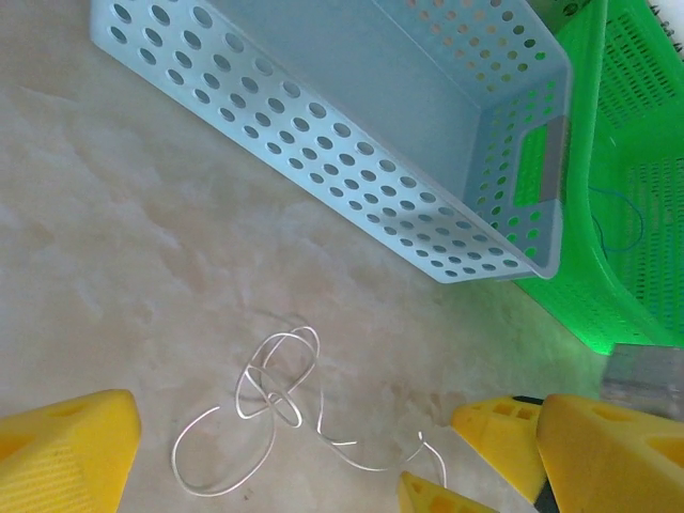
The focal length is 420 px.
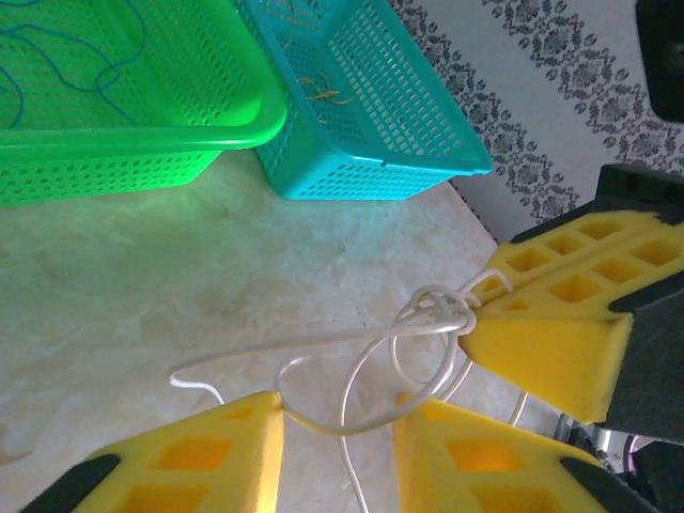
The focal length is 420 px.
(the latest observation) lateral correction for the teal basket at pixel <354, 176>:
right
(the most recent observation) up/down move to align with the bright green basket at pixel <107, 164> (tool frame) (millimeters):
up by 16
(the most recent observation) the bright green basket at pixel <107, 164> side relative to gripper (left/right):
left
